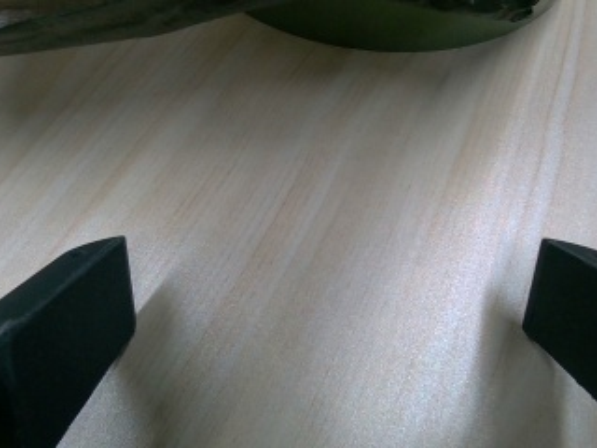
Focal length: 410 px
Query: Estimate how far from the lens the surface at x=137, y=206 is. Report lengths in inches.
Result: 4.4 in.
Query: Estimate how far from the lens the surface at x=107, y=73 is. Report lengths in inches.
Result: 5.3 in.
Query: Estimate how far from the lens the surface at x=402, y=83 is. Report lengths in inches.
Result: 5.3 in.
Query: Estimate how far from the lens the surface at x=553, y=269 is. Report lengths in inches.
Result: 3.1 in.
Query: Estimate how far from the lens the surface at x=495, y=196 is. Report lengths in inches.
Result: 4.6 in.
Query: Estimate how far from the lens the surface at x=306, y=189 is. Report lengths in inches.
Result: 4.5 in.
